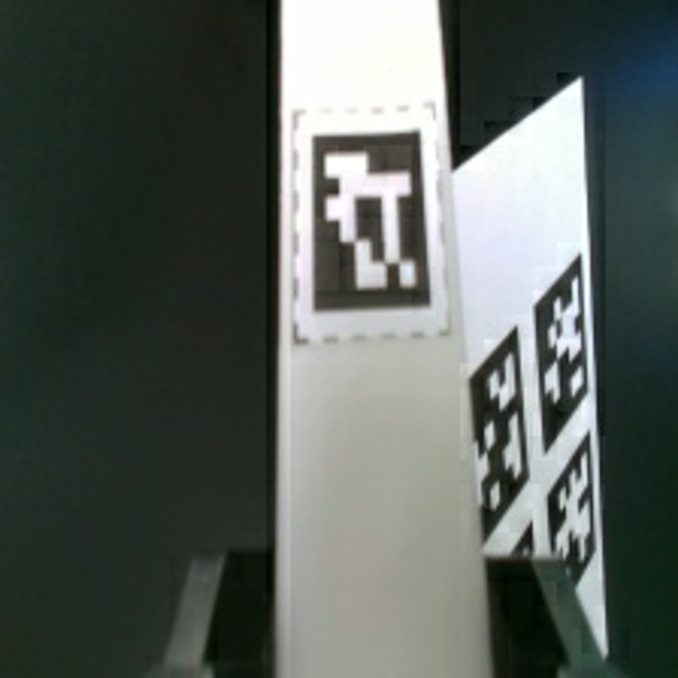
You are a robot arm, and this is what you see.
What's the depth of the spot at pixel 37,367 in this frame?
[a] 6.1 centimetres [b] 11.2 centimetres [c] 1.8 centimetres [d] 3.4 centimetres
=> [b] 11.2 centimetres
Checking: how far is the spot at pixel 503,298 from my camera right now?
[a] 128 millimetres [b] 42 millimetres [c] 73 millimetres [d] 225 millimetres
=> [d] 225 millimetres
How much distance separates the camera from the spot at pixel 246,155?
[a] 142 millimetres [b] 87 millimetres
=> [a] 142 millimetres
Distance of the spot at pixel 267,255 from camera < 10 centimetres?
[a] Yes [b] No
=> [b] No
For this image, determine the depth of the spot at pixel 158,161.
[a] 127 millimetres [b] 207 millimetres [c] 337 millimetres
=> [a] 127 millimetres
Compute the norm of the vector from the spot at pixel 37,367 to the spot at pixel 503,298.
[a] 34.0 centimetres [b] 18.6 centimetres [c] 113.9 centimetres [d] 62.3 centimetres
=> [b] 18.6 centimetres
